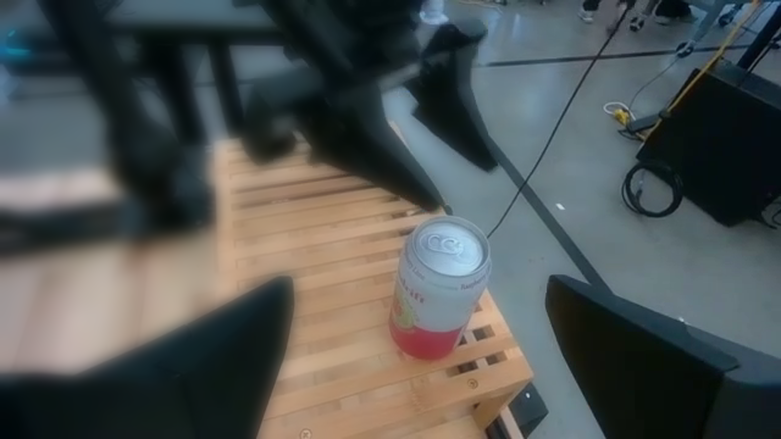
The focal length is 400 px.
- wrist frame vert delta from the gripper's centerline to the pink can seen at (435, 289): down: 8 cm
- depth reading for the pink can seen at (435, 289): 27 cm
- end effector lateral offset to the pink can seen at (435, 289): right: 2 cm
